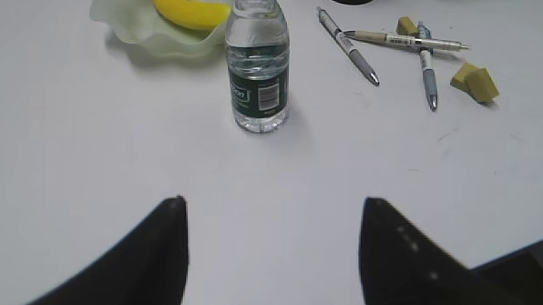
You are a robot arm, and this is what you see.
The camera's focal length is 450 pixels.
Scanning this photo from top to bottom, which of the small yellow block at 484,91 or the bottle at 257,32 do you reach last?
The small yellow block.
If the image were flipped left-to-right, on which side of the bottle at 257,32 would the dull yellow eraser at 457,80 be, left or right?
Left.
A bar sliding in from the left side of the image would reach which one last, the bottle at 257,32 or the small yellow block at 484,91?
The small yellow block.
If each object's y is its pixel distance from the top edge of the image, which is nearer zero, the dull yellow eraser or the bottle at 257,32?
The bottle.
